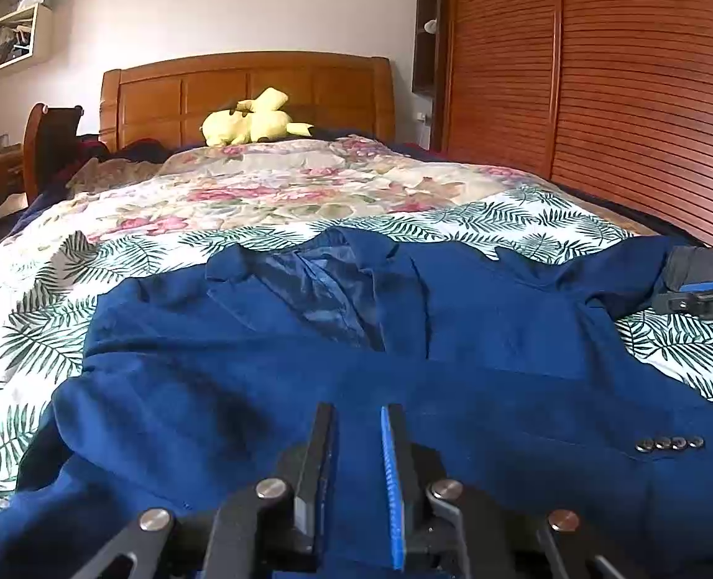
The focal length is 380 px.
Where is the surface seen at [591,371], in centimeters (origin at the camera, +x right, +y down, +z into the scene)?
(17.4, 5.8, 23.9)

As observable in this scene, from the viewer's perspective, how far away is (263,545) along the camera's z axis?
5.9 centimetres

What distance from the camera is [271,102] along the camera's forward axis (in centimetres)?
152.6

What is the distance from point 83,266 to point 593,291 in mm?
645

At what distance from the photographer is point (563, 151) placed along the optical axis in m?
0.98

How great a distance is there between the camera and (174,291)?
362 mm

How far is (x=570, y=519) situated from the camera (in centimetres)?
6.0

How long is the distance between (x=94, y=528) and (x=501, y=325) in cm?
33.2

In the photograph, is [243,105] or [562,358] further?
[243,105]

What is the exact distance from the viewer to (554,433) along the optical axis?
18.5cm

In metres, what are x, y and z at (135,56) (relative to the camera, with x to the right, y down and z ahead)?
(-1.079, -1.167, 1.382)

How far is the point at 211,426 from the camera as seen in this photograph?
0.586 ft

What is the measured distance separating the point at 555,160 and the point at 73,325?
1.23 meters

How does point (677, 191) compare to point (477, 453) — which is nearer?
point (477, 453)

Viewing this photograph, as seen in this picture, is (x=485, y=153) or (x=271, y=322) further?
(x=485, y=153)

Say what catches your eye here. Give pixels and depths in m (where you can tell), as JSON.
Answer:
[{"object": "slatted wardrobe", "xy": [646, 59]}, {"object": "large blue jacket", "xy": [367, 376], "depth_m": 0.245}, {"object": "wooden headboard", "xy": [242, 91], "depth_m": 1.578}, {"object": "buttoned cuff", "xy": [668, 443], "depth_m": 0.168}, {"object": "yellow plush toy", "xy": [255, 118], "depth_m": 1.497}]

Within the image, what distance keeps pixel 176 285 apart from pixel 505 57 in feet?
4.43

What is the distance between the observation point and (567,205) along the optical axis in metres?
0.65
